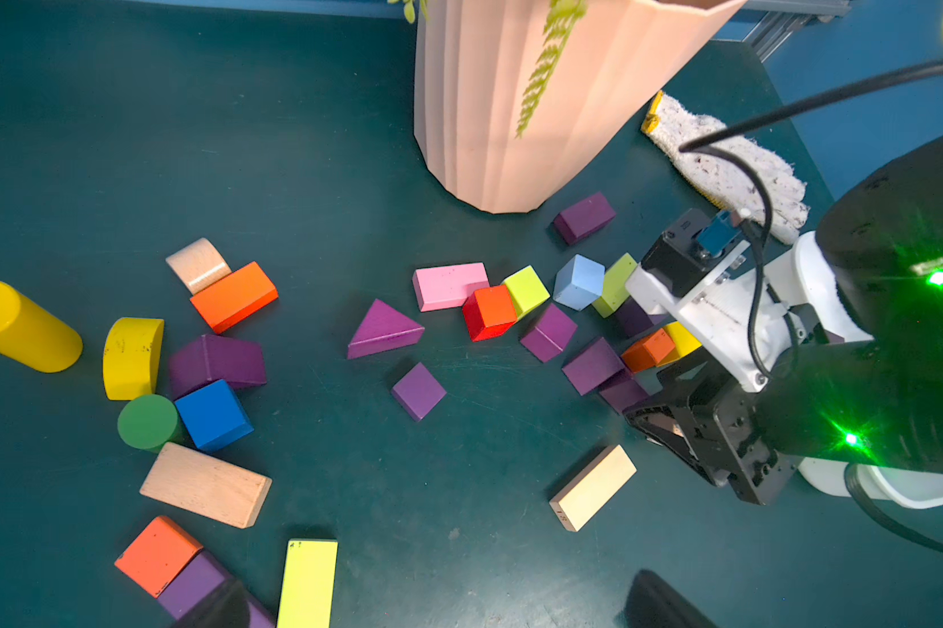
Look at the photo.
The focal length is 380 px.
[request] What is the distance that the fingertips are from the cube seen at x=419, y=391?
A) 60 mm
B) 186 mm
C) 327 mm
D) 106 mm
[reply] B
[request] How far is the purple brick seen at x=196, y=581 from the end of the gripper fingers?
A) 192 mm
B) 408 mm
C) 42 mm
D) 90 mm
[reply] A
[request] gripper to the wedge seen at x=385, y=329: go left or go right?
A) left
B) right
[reply] A
